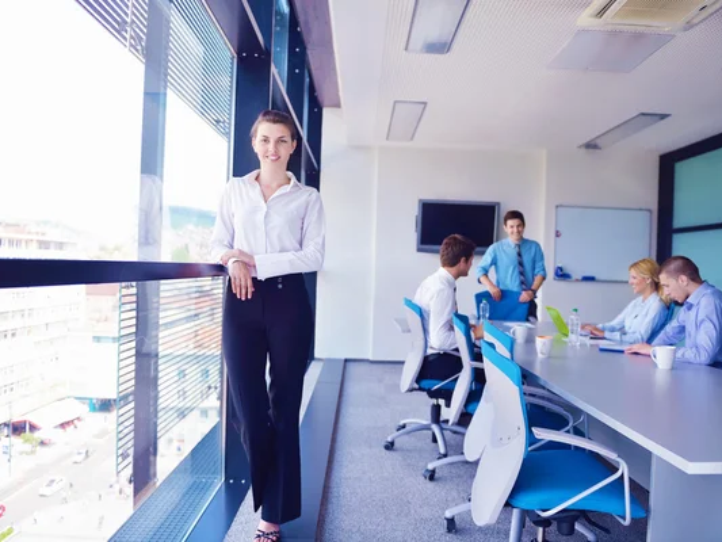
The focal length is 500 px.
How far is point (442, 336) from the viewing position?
9.96 ft

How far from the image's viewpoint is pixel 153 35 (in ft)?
5.89

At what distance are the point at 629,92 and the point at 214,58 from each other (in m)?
3.60

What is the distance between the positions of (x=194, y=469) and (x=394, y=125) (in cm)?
422

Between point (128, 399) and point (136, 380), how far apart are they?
0.27 feet

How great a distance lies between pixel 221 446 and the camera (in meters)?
2.43

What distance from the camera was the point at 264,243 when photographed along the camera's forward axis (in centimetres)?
190

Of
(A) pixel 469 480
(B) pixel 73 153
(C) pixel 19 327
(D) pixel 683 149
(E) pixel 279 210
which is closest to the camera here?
(C) pixel 19 327

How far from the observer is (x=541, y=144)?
5956 mm

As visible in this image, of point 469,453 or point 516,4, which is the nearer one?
point 469,453

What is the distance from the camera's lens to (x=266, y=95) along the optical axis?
238cm

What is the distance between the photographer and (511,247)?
15.8ft

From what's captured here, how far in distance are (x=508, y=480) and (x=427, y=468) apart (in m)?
1.45

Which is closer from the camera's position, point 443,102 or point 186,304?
point 186,304

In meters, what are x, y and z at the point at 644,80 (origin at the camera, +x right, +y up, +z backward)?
(2.29, 1.54, -3.97)

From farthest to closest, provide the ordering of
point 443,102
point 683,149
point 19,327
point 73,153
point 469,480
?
point 683,149 → point 443,102 → point 469,480 → point 73,153 → point 19,327

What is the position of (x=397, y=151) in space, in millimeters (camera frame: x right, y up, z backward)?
(467, 1520, -6298)

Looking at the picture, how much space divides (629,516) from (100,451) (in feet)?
5.21

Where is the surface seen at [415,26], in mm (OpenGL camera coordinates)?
(358, 1608, -3263)

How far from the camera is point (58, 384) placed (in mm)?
1260

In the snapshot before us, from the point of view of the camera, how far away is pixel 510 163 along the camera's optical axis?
20.7 feet

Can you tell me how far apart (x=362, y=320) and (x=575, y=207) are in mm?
3026

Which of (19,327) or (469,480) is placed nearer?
(19,327)
